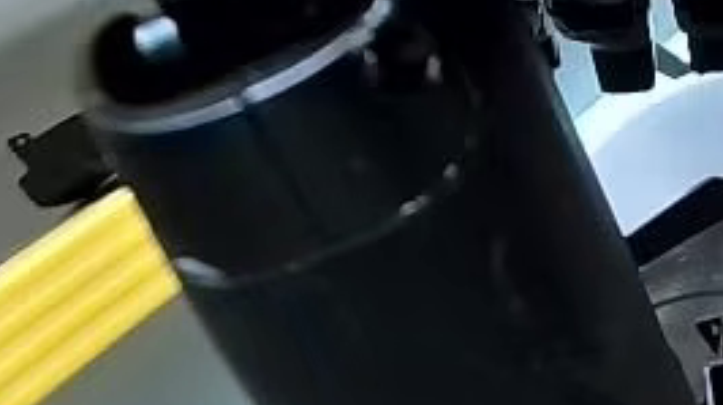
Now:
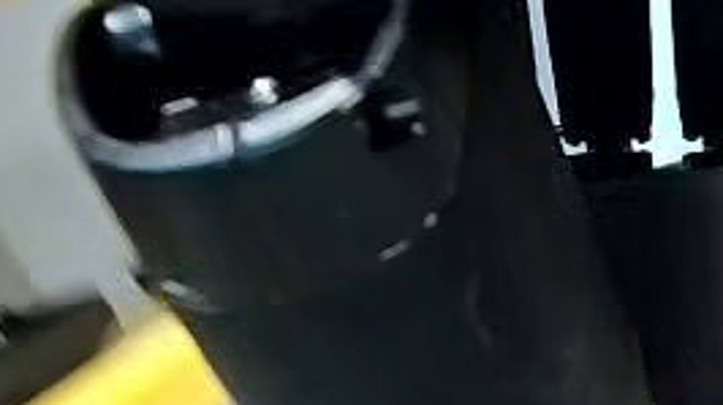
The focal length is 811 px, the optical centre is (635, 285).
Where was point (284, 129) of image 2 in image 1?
moved
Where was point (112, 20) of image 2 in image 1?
on the gripper
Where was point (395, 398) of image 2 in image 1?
on the gripper
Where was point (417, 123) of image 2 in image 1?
on the gripper
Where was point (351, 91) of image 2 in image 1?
moved
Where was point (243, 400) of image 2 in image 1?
on the gripper
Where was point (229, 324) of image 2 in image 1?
on the gripper
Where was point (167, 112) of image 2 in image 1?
on the gripper
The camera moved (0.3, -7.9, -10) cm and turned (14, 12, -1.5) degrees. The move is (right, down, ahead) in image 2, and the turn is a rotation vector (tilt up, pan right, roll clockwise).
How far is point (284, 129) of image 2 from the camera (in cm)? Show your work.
Match in image 1: it moved, so can't triangulate
Estimated depth ~ 5.0 cm
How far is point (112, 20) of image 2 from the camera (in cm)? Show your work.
Match in image 1: it moves with the camera, so can't triangulate
Estimated depth ~ 5.4 cm
